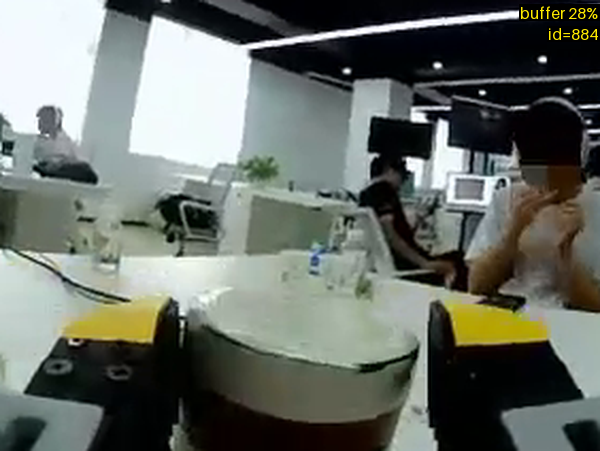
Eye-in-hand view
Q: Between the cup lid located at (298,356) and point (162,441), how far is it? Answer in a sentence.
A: I get 0.03 m.
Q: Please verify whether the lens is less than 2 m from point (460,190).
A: nope
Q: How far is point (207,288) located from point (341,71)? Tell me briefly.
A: Looks like 5.05 m.
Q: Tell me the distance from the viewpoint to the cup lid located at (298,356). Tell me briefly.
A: 0.09 m from the camera.
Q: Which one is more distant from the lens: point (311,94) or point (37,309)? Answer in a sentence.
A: Point (311,94) is further.
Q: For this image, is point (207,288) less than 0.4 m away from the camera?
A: nope
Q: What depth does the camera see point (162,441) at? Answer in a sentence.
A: It's about 0.08 m away.
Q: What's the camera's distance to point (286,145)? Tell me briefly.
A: 5.45 m.
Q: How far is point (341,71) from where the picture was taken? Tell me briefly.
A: Close to 5.44 m.
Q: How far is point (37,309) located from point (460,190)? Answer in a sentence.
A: My estimate is 2.92 m.
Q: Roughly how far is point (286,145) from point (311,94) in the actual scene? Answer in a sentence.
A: My estimate is 0.78 m.
